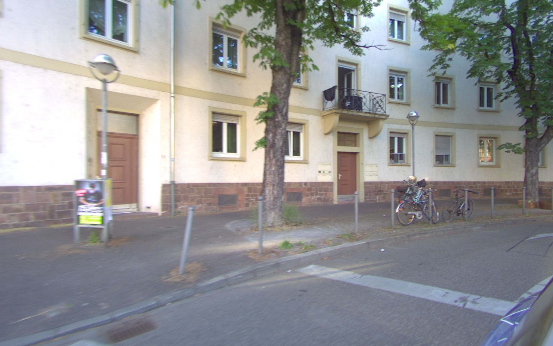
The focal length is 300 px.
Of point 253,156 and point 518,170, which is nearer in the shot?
point 253,156

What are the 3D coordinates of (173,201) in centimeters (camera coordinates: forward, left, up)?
(927, 324, -87)

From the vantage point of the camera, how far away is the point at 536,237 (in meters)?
7.18

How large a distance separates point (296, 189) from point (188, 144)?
4.80m

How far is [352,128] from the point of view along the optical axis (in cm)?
1388

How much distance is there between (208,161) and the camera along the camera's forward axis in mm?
10213

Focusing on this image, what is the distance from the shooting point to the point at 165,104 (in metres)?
9.30

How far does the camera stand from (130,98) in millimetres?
8759

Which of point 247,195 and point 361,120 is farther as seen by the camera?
point 361,120

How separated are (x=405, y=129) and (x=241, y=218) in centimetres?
1046

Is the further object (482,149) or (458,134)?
(482,149)

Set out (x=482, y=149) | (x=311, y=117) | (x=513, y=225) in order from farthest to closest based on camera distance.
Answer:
(x=482, y=149) > (x=311, y=117) > (x=513, y=225)

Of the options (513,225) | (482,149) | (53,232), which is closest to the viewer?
(53,232)

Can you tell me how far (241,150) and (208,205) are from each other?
2348 mm

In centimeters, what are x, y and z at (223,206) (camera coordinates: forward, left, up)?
(1048, 186, -116)

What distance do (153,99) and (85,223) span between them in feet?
15.2

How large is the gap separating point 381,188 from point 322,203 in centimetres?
359

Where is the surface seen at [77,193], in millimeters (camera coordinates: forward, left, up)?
(5756, 3912, -396)

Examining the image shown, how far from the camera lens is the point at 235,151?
1140cm

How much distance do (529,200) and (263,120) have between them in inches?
495

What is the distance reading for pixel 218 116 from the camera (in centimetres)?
1063

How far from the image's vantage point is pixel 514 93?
14.1 m

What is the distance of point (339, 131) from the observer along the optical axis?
1383 cm
